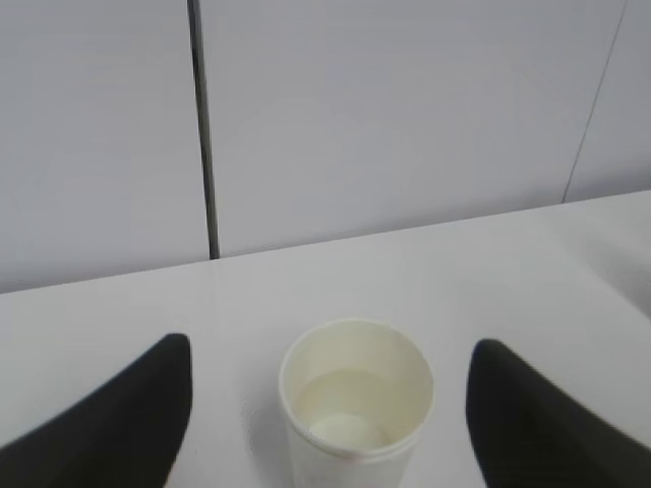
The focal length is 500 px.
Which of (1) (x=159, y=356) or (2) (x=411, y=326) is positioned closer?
(1) (x=159, y=356)

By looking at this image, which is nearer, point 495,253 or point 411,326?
point 411,326

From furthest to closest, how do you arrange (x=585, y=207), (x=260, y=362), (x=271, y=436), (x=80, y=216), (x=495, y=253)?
(x=585, y=207)
(x=495, y=253)
(x=80, y=216)
(x=260, y=362)
(x=271, y=436)

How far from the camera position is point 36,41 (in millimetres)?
336

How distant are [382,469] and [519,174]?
41.0 cm

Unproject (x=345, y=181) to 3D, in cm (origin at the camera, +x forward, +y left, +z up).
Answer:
(46.4, -1.8, 4.3)

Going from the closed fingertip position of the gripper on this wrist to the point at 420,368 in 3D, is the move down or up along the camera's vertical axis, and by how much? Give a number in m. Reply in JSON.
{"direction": "down", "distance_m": 0.036}

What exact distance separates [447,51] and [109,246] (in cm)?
33.1

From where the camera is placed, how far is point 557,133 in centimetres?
53.0

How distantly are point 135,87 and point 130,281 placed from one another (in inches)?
6.01

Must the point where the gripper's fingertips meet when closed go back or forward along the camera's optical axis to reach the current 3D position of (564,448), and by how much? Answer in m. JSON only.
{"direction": "back", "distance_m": 0.043}

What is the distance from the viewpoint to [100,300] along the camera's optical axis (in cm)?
38.7

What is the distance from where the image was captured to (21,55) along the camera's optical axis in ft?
1.106

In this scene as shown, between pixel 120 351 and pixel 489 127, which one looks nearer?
pixel 120 351

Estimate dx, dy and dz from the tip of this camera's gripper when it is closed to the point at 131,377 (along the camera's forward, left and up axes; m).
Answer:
(-0.027, 0.038, 0.004)

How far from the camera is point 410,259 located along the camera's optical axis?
0.451m

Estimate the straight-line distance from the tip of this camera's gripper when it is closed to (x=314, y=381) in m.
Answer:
0.150

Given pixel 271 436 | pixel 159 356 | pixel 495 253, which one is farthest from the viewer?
pixel 495 253

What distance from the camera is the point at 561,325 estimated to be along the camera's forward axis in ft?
1.269

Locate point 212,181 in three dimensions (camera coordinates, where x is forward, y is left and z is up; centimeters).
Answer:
(42.0, 9.5, 3.9)

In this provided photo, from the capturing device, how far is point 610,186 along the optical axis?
601 millimetres

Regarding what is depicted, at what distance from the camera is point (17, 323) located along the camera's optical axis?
363 millimetres

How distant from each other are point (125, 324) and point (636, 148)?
1.879 feet

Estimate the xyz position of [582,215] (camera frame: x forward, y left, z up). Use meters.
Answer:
(0.534, -0.272, 0.013)

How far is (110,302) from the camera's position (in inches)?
15.23

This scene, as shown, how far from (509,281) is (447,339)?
0.326 feet

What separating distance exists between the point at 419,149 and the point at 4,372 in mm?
373
